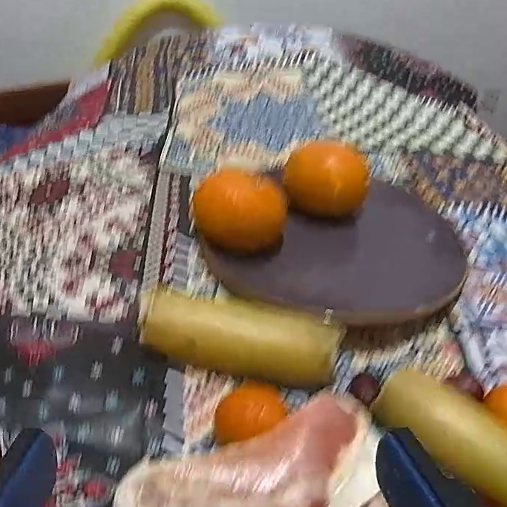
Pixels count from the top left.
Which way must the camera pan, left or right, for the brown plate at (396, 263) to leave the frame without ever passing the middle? left
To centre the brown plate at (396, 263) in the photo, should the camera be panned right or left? right
